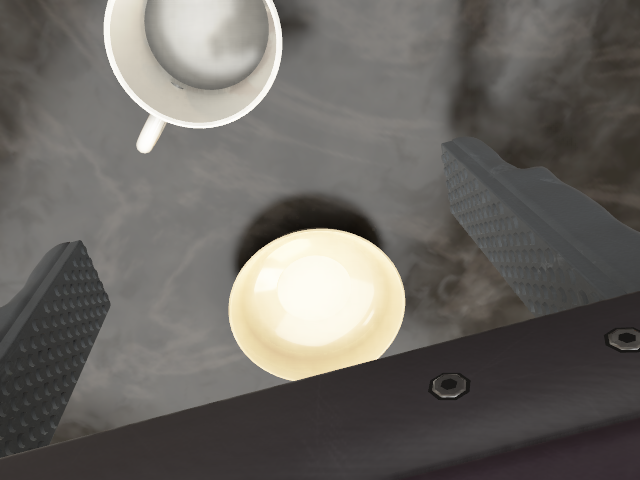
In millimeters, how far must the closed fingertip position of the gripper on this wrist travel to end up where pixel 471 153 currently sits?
63

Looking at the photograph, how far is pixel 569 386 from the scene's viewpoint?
64 millimetres

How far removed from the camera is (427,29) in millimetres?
467

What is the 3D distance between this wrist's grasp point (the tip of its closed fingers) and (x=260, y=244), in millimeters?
345

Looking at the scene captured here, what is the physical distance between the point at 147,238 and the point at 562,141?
0.37m

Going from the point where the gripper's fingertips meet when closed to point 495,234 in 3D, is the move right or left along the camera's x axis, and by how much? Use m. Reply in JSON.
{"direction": "right", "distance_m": 0.058}

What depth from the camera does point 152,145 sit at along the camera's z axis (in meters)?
0.40

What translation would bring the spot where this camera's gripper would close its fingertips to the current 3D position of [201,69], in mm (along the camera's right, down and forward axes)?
(-75, -126, 273)

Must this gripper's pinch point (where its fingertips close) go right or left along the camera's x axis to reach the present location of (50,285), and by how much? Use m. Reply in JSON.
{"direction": "left", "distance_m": 0.054}

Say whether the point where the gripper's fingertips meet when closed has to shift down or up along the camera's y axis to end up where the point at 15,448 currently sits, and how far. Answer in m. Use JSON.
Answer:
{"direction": "down", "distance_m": 0.046}

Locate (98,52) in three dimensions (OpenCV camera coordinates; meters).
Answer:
(-0.167, -0.141, 0.452)

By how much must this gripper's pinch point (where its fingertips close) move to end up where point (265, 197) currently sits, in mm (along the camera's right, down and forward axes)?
(-31, -32, 326)

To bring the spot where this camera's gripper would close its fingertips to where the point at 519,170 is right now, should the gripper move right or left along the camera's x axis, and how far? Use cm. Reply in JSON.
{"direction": "right", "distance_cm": 6.3}

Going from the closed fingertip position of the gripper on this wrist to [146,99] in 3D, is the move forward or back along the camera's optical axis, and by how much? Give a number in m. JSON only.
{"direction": "forward", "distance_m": 0.190}

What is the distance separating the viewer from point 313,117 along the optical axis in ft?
1.60

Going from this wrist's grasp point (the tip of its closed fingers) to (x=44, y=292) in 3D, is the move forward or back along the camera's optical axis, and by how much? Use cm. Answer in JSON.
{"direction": "back", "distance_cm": 3.4}

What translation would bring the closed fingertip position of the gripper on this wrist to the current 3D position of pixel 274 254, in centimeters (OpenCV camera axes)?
(-2.4, 1.7, 33.3)

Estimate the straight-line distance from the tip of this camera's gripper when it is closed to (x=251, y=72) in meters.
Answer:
0.31

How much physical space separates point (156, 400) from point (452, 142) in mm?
490

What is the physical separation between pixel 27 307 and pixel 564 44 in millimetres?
464
